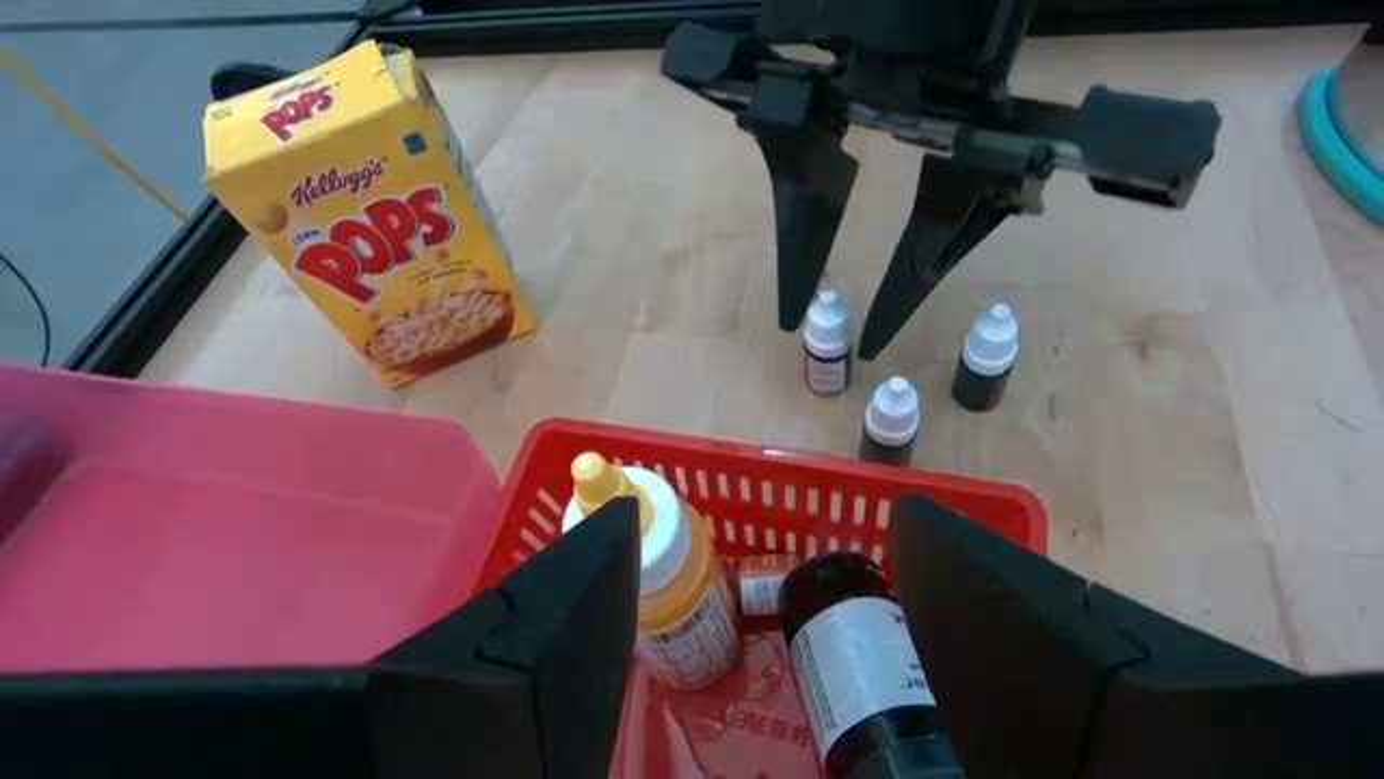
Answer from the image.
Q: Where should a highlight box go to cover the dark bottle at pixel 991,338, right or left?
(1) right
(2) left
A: (1) right
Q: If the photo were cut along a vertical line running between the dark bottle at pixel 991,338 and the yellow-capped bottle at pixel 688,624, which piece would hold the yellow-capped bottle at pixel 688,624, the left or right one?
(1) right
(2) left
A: (2) left
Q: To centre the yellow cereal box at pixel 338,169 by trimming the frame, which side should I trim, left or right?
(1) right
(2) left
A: (1) right
